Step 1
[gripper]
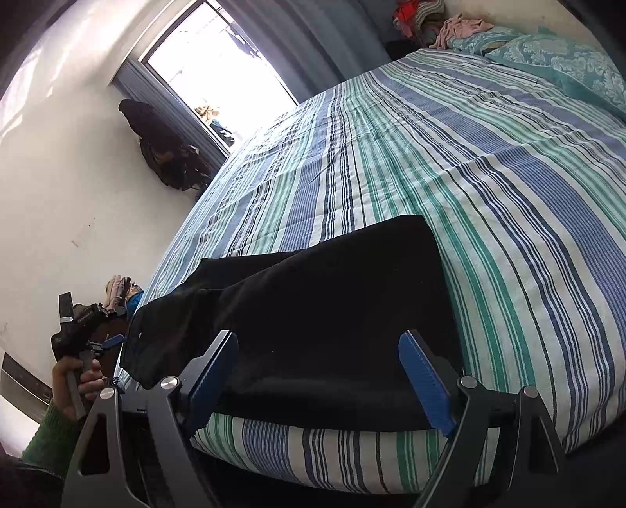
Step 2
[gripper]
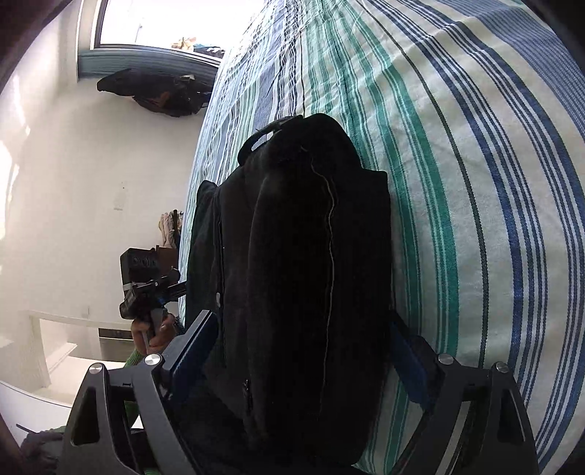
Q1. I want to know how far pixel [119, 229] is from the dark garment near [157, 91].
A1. 4.8ft.

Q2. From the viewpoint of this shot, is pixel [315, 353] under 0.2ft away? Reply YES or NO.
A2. NO.

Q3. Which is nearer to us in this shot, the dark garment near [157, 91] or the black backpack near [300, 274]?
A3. The black backpack.

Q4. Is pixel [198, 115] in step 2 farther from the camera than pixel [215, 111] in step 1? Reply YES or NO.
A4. NO.

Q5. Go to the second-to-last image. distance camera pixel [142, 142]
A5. 5.8ft.

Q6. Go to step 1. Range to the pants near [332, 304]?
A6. 0.7ft.

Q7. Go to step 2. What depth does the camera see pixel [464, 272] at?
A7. 0.3ft.

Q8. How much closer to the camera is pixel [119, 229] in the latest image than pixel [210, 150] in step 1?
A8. 2.4ft.

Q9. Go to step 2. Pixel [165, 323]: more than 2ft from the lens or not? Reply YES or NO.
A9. NO.

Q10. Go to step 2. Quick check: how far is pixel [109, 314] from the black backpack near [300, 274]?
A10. 7.8ft.

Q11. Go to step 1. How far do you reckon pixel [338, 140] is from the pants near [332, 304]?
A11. 1.6ft.

